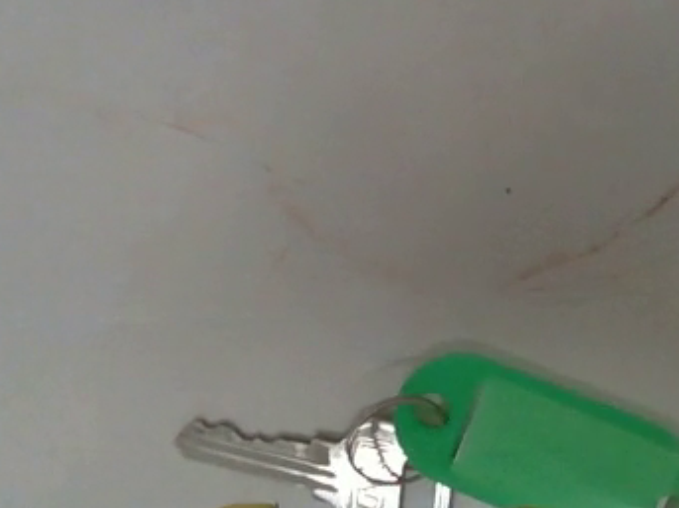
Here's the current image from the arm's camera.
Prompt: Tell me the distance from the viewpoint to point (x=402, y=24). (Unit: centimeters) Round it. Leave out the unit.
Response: 12

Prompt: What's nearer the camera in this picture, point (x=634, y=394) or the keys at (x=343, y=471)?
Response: point (x=634, y=394)

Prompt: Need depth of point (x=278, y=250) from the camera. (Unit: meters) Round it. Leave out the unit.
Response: 0.13

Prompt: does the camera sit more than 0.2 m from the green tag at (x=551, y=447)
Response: no

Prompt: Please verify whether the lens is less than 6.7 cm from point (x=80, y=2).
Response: no

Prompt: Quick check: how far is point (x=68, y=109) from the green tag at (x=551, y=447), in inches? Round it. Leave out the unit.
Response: 4

